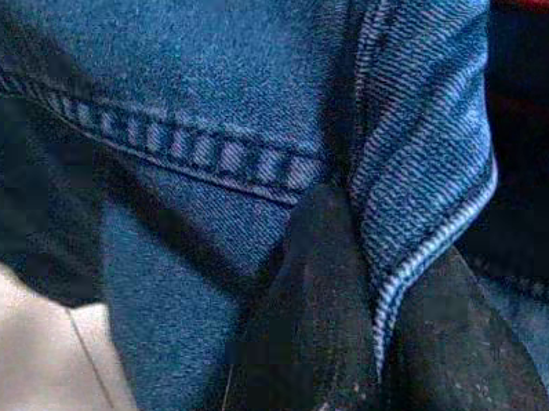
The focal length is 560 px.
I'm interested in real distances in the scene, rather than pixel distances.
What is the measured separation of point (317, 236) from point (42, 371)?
0.789m

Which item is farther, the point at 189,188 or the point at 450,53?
the point at 189,188

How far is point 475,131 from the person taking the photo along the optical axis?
2.81 inches

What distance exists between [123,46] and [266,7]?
3.0 cm

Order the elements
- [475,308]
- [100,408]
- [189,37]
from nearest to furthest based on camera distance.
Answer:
1. [475,308]
2. [189,37]
3. [100,408]

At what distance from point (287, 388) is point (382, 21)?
0.187ft

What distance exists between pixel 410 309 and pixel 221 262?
5.4 centimetres

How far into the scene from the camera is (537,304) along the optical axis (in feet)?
0.552

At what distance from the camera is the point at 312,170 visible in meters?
0.104

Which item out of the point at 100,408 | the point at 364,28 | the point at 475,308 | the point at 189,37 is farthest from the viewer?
the point at 100,408

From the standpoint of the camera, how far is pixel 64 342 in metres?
0.786

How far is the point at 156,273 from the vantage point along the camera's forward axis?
12.0 cm

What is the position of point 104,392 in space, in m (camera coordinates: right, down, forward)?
(-0.222, 0.244, 0.775)

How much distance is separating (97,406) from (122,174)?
2.373 feet

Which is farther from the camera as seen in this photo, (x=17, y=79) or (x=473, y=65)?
(x=17, y=79)

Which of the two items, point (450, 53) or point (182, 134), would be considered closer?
point (450, 53)

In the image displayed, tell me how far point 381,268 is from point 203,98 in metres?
0.056

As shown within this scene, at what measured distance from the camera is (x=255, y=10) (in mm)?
111

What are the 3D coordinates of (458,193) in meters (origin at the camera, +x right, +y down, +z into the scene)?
(0.023, -0.001, 0.070)

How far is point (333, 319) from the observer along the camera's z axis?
2.45 inches

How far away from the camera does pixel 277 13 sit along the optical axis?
4.31 inches

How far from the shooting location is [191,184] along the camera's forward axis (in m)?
0.113

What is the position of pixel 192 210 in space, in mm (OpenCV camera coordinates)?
(-16, 1, 114)
